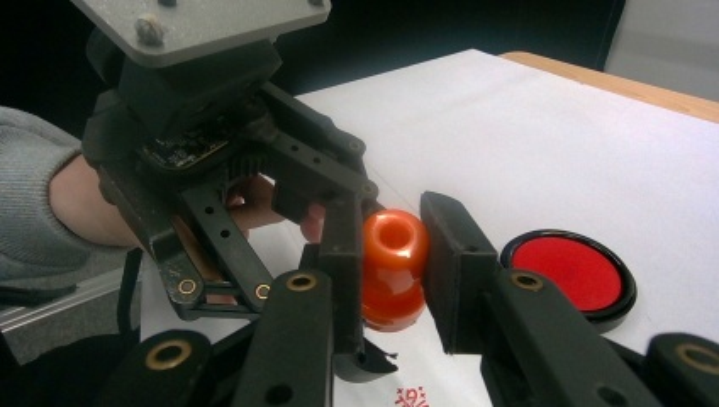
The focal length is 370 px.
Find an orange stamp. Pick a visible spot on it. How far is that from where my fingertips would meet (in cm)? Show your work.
Where the fingertips would meet: pixel (388, 224), depth ≈ 11.2 cm
Orange stamp: pixel (390, 272), depth ≈ 9.1 cm
Forward = object depth − fingertip depth = 9.1 − 11.2 = -2.1 cm
Right of the fingertips ≈ -0.1 cm
Down from the fingertips ≈ 1.0 cm
Total distance = √(forward² + right² + down²) = √((-2.1)² + (-0.1)² + 1.0²) = 2.3 cm
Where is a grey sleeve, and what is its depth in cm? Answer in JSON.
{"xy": [33, 195], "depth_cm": 16.5}
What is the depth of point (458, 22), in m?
0.707
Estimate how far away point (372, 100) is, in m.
0.462
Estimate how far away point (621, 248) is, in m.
0.233
